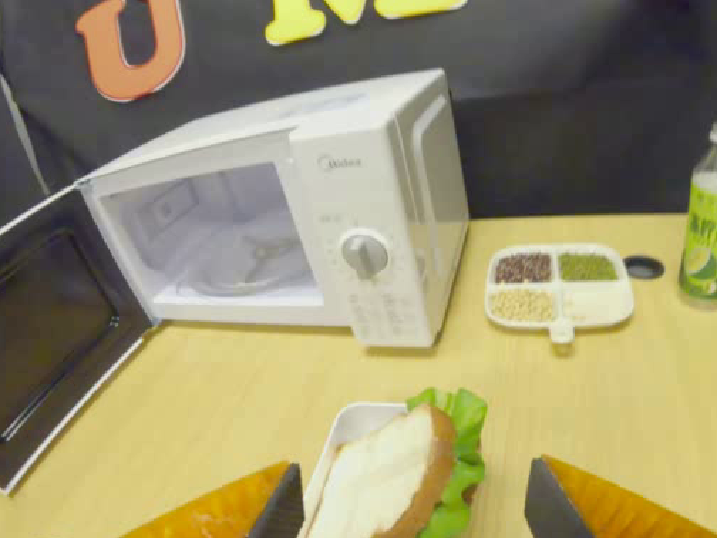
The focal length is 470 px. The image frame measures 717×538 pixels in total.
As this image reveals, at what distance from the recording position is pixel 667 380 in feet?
1.030

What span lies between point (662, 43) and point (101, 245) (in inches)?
33.74

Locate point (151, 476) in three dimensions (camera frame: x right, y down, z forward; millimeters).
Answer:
(-202, 218, 359)

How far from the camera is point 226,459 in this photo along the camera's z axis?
1.197 ft

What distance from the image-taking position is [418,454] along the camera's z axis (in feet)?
0.680

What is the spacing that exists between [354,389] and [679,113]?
65.3 centimetres

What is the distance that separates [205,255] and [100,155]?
53.2cm

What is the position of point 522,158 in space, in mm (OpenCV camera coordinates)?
(260, -204, 680)

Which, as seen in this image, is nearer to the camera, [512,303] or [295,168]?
[295,168]

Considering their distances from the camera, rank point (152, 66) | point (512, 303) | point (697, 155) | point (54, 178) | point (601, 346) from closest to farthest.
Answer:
point (601, 346)
point (512, 303)
point (697, 155)
point (152, 66)
point (54, 178)

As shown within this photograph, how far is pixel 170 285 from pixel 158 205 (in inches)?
5.42

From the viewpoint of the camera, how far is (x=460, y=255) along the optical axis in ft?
1.911

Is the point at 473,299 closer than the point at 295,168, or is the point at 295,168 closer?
the point at 295,168

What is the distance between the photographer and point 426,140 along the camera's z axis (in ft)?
1.359

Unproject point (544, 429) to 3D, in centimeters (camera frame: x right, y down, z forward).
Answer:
(14.3, 14.2, 31.4)

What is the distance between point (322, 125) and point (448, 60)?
40.9 centimetres

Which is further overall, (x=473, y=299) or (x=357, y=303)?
(x=473, y=299)

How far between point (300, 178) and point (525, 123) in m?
0.457

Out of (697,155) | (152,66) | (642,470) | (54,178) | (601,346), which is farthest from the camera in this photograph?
(54,178)

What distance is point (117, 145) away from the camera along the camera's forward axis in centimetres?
89.6

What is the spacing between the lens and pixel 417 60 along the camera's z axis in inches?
25.48

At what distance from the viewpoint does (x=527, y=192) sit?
0.709 metres

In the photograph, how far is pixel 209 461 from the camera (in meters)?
0.364
